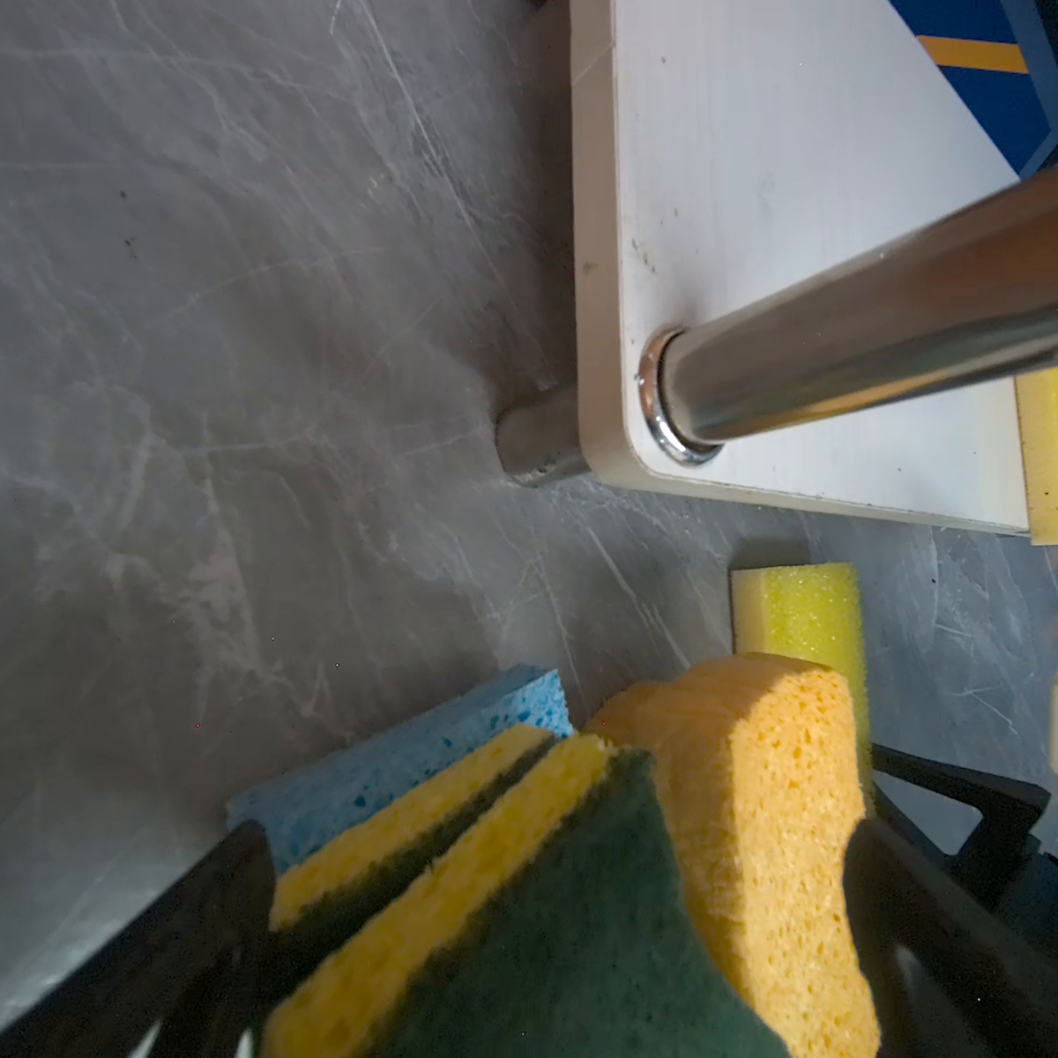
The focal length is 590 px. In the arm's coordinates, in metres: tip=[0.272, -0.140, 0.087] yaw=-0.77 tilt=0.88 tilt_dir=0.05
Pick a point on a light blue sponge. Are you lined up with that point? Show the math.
Light blue sponge: at (396, 761)
Where the gripper would land if it went straight down: (556, 861)
Offset right in the picture ≈ -0.006 m
Offset up in the picture ≈ 0.007 m
Picture right, in the arm's axes = (cos(yaw), sin(yaw)) = (cos(-0.77), sin(-0.77)) = (0.718, -0.696)
Picture up, in the arm's axes = (-sin(yaw), cos(yaw)) = (0.696, 0.718)
Move = offset right × picture right + offset up × picture up = -0.006 × (0.718, -0.696) + 0.007 × (0.696, 0.718) = (0.001, 0.009) m
Target = tip + move = (0.272, -0.140) + (0.001, 0.009) = (0.273, -0.131) m
Distance to move = √(0.001² + 0.009²) = 0.009 m
Lined up (within 0.02 m)? 0.009 < 0.02, so yes
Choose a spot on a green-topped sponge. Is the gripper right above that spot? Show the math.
Green-topped sponge: at (562, 915)
Where the gripper would land if it went straight down: (556, 861)
Offset right in the picture ≈ -0.002 m
Offset up in the picture ≈ -0.005 m
Picture right, in the arm's axes = (cos(yaw), sin(yaw)) = (cos(-0.77), sin(-0.77)) = (0.718, -0.696)
Picture up, in the arm's axes = (-sin(yaw), cos(yaw)) = (0.696, 0.718)
Move = offset right × picture right + offset up × picture up = -0.002 × (0.718, -0.696) + (-0.005) × (0.696, 0.718) = (-0.005, -0.002) m
Target = tip + move = (0.272, -0.140) + (-0.005, -0.002) = (0.267, -0.142) m
Distance to move = √((-0.005)² + (-0.002)²) = 0.005 m
Lined up (within 0.02 m)? 0.005 < 0.02, so yes
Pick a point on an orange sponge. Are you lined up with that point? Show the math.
Orange sponge: at (762, 805)
Where the gripper would land if it went straight down: (556, 861)
Offset right in the picture ≈ 0.072 m
Offset up in the picture ≈ -0.008 m (measured in the arm's xy plane; from this camera angle, the point appears above the landing spot)
Picture right, in the arm's axes = (cos(yaw), sin(yaw)) = (cos(-0.77), sin(-0.77)) = (0.718, -0.696)
Picture up, in the arm's axes = (-sin(yaw), cos(yaw)) = (0.696, 0.718)
Move = offset right × picture right + offset up × picture up = 0.072 × (0.718, -0.696) + (-0.008) × (0.696, 0.718) = (0.046, -0.056) m
Target = tip + move = (0.272, -0.140) + (0.046, -0.056) = (0.318, -0.196) m
Distance to move = √(0.046² + (-0.056)²) = 0.072 m
Lined up (within 0.02 m)? 0.072 ≥ 0.02, so no
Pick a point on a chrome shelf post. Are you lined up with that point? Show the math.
Chrome shelf post: at (1020, 302)
Where the gripper would land if it went straight down: (556, 861)
Offset right in the picture ≈ 0.036 m
Offset up in the picture ≈ 0.077 m
Picture right, in the arm's axes = (cos(yaw), sin(yaw)) = (cos(-0.77), sin(-0.77)) = (0.718, -0.696)
Picture up, in the arm's axes = (-sin(yaw), cos(yaw)) = (0.696, 0.718)
Move = offset right × picture right + offset up × picture up = 0.036 × (0.718, -0.696) + 0.077 × (0.696, 0.718) = (0.079, 0.030) m
Target = tip + move = (0.272, -0.140) + (0.079, 0.030) = (0.351, -0.110) m
Distance to move = √(0.079² + 0.030²) = 0.085 m
Lined up (within 0.02 m)? 0.085 ≥ 0.02, so no
